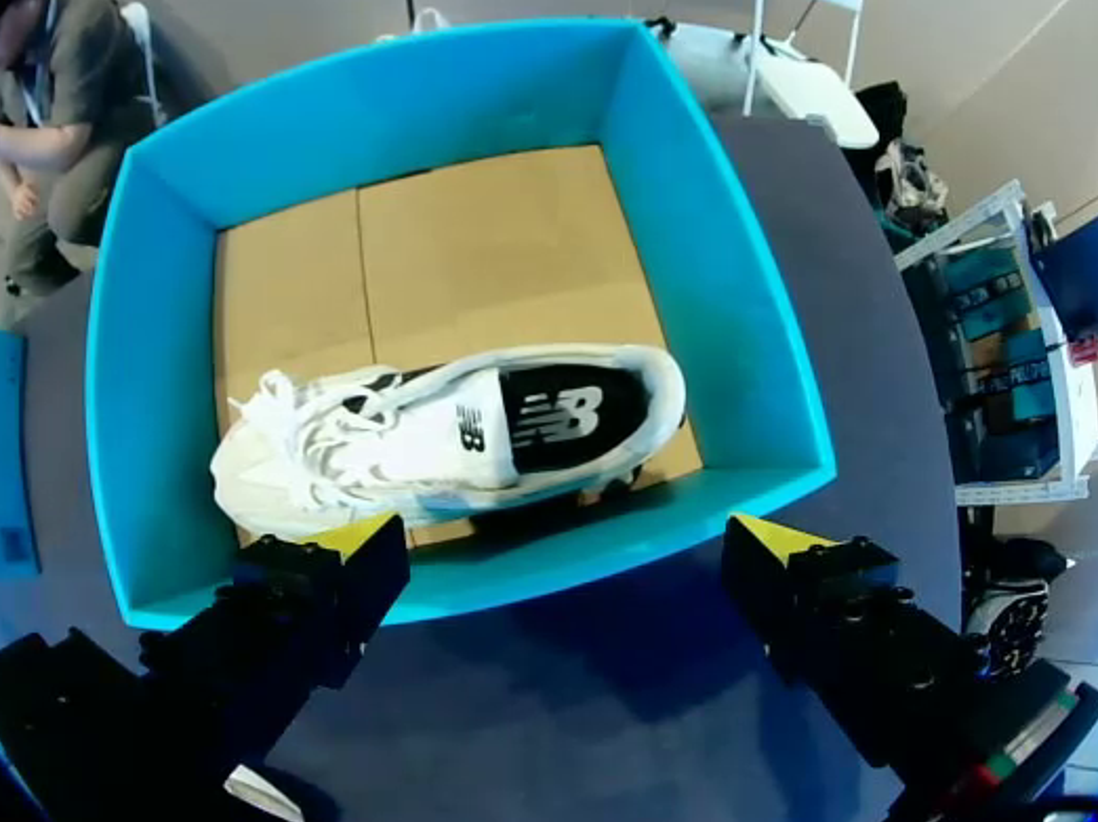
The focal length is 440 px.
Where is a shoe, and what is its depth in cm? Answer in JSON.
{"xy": [501, 429], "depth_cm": 18.7}
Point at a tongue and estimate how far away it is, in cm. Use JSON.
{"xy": [449, 436], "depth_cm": 19.1}
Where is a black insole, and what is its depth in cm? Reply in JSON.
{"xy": [571, 411], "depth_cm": 25.9}
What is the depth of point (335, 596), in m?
0.069
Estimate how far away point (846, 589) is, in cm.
5.8
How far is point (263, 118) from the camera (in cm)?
20.9
